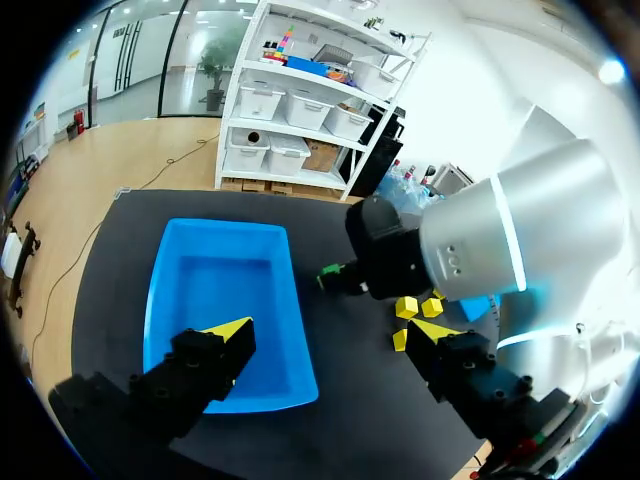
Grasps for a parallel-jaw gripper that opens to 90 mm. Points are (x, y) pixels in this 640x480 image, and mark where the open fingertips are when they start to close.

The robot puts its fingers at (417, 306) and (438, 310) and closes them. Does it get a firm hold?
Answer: Yes

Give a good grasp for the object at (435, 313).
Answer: [[419, 296], [436, 324]]

